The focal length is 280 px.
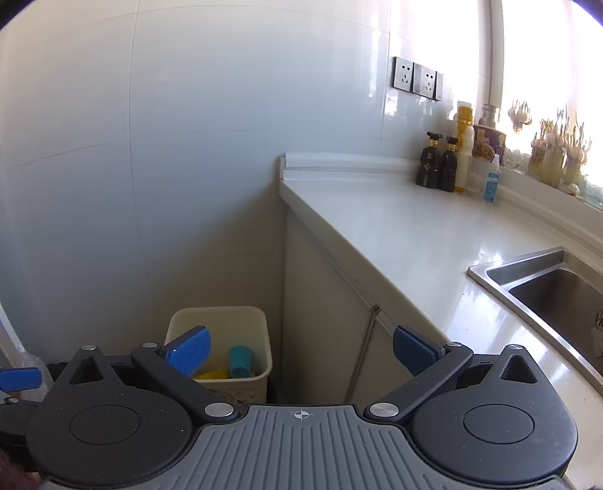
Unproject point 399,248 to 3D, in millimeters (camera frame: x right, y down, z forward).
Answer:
(114, -16, 324)

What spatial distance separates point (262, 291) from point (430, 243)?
1.588ft

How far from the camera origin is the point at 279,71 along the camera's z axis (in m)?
0.495

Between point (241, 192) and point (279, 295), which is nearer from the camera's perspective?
point (241, 192)

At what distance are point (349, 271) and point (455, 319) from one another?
5.85 inches

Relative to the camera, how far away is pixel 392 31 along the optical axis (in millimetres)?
500

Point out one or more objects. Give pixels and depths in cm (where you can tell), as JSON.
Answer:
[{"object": "steel sink", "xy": [547, 290]}, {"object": "white countertop", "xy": [396, 241], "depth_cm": 34.1}, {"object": "bin", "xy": [260, 339]}, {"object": "blue cup", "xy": [241, 362], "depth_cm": 59.7}]

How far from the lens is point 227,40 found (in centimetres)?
42.8

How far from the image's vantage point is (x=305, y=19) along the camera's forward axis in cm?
44.4

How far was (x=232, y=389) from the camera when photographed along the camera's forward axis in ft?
1.525

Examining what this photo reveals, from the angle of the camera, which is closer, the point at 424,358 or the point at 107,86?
the point at 424,358

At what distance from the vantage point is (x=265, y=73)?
19.25 inches

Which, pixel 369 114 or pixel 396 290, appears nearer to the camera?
pixel 396 290

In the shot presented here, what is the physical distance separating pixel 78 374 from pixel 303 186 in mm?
535

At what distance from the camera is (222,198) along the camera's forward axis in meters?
0.591

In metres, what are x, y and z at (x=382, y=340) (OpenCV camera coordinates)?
(0.093, 0.093, 0.315)

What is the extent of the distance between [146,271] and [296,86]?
21.44 inches

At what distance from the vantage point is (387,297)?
0.262 metres
